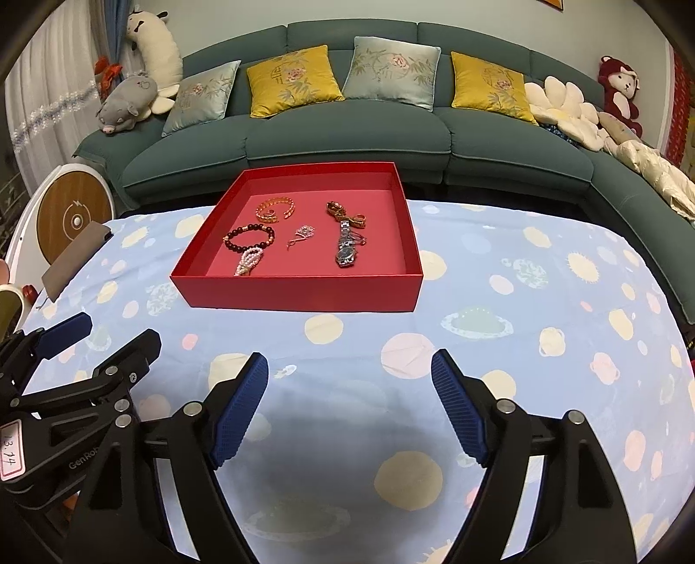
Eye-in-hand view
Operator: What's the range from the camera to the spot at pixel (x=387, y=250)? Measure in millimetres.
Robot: 306
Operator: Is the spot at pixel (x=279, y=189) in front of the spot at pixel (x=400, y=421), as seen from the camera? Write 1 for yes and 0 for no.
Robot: 0
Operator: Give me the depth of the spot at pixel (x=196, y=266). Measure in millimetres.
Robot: 268
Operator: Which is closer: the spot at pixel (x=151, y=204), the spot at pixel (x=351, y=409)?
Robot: spot at pixel (x=351, y=409)
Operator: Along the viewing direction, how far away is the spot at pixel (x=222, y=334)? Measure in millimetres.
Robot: 235
